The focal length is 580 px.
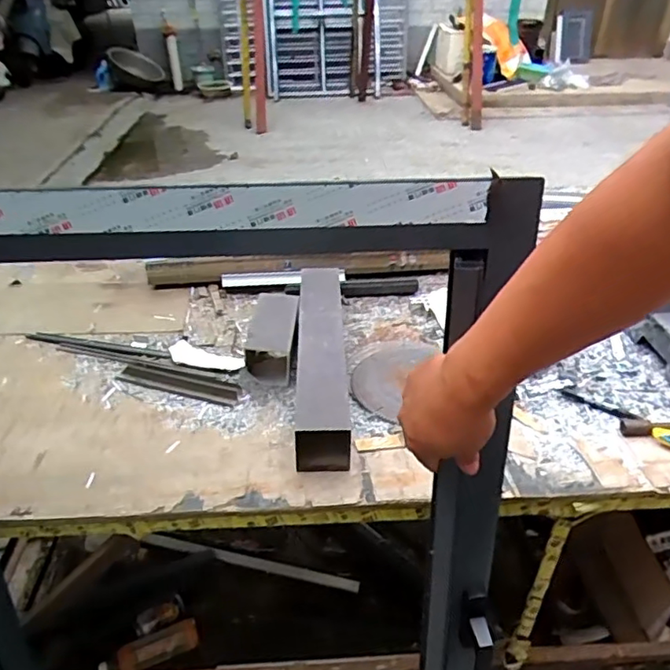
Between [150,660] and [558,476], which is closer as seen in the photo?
[558,476]

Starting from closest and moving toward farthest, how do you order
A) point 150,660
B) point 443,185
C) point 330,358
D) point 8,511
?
point 443,185
point 8,511
point 330,358
point 150,660

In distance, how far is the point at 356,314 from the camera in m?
1.267

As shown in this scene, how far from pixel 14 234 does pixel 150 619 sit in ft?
3.600

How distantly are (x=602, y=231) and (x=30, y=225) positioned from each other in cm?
50.3

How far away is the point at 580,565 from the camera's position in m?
1.366

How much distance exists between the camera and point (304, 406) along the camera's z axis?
33.65 inches

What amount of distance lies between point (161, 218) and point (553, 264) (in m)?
0.356

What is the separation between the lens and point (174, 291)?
132.0 cm

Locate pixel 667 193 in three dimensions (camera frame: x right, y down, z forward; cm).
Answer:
(22.2, -9.4, 38.9)

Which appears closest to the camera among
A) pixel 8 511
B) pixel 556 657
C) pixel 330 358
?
pixel 8 511

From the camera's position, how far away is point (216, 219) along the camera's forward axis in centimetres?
55.8

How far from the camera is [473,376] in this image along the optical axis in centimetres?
49.1

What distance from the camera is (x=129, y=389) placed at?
1042 mm

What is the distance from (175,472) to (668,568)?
1000 mm

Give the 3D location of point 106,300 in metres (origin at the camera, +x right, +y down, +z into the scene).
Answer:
(-0.525, -0.079, 1.335)

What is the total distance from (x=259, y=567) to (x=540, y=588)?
2.587 ft

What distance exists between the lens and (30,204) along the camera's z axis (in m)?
0.548

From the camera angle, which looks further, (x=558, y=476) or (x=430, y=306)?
(x=430, y=306)

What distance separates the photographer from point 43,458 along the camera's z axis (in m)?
0.881

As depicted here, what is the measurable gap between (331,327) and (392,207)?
0.500m

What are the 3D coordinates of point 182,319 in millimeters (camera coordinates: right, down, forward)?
(-323, -33, 1235)

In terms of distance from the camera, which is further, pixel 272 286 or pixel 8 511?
pixel 272 286
